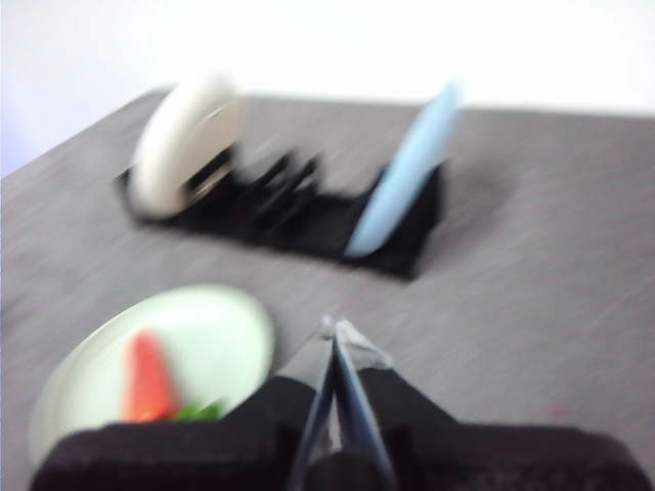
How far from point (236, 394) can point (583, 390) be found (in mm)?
289

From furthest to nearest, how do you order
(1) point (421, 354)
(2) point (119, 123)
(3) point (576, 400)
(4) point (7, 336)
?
(2) point (119, 123)
(4) point (7, 336)
(1) point (421, 354)
(3) point (576, 400)

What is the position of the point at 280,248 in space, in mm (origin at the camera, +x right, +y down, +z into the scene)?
(-65, 5, 548)

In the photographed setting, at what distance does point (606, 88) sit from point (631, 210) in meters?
0.248

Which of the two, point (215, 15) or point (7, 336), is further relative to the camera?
point (215, 15)

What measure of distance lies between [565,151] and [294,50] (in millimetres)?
498

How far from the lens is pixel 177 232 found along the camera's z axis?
616 mm

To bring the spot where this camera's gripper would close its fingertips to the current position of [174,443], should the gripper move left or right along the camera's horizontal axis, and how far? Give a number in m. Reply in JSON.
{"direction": "left", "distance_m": 0.019}

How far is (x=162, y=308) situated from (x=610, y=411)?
0.422m

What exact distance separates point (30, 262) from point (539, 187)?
666 mm

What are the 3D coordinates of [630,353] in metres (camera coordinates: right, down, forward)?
(0.247, 0.092, 0.388)

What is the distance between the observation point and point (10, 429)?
1.363 ft

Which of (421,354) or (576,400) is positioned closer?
(576,400)

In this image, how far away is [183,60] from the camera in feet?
3.114

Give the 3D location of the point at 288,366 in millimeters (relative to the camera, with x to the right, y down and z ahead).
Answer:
(-10, 27, 101)

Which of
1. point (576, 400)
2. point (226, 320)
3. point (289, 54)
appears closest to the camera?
point (576, 400)

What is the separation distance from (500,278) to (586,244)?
0.105m

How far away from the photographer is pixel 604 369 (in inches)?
14.98

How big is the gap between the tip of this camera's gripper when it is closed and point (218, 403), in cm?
28.5

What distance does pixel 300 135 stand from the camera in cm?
78.2

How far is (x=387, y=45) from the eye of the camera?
77.0 cm

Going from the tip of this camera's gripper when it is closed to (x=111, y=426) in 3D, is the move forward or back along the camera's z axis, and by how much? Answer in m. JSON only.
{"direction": "back", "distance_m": 0.077}

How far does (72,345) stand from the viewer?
487mm

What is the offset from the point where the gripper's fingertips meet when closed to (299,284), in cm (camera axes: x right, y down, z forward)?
(-4.0, 2.0, 37.6)

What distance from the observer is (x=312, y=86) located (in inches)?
34.40

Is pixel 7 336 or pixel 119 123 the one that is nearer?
pixel 7 336

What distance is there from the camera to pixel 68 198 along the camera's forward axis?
2.395 feet
